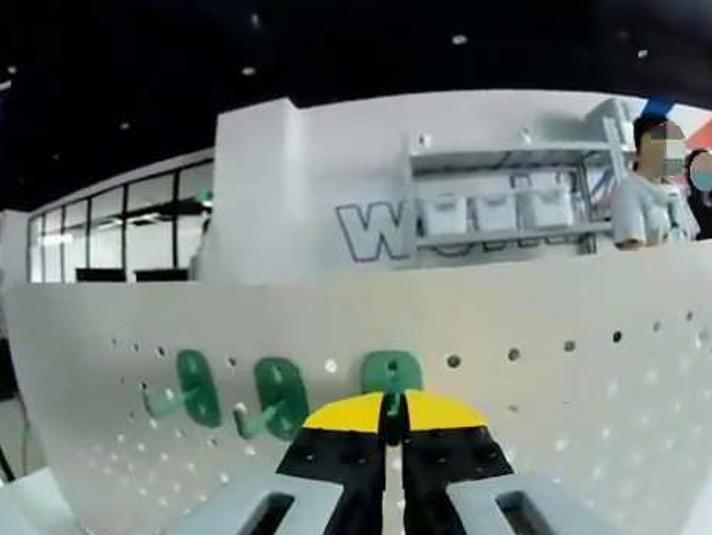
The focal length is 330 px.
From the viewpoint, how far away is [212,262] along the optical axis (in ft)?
8.353

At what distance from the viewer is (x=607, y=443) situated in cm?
11.5

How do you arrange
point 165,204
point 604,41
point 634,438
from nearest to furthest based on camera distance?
point 634,438, point 604,41, point 165,204

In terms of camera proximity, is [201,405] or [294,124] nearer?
[201,405]

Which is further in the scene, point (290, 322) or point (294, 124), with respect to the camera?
point (294, 124)

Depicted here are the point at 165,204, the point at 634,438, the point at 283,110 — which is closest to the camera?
the point at 634,438

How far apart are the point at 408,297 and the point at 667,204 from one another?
1.404 metres

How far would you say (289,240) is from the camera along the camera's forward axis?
102.03 inches

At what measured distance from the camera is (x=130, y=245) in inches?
151.79

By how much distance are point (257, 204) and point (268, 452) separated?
264.8 centimetres

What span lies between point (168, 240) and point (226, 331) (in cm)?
423.4

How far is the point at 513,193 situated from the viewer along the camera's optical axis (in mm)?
1869

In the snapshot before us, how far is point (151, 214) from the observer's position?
376.2cm

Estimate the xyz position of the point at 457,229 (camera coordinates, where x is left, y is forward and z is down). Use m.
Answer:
(-0.615, 1.953, -0.226)

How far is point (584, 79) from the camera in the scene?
2.065 metres

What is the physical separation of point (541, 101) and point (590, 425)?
10.159 ft

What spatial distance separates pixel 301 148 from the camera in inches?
109.24

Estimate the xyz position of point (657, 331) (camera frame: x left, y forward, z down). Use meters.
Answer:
(-0.144, 0.109, 0.036)

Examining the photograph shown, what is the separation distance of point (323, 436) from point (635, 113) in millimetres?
3094

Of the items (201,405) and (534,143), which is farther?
(534,143)

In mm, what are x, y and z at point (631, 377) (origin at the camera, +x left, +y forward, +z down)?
(-129, 113, 58)

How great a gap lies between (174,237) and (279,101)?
219.1 centimetres

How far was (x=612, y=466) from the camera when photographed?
11.3 centimetres
